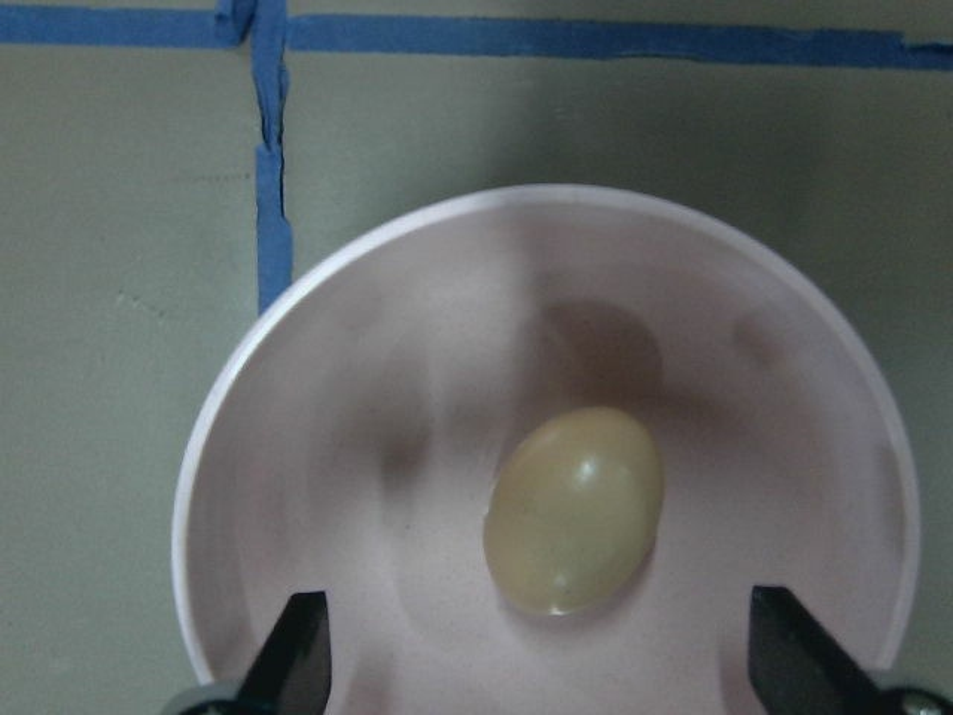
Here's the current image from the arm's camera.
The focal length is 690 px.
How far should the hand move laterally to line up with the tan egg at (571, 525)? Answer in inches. Right by 0.4 in
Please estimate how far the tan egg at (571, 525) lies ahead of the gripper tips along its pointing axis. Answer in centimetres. 1.5 cm
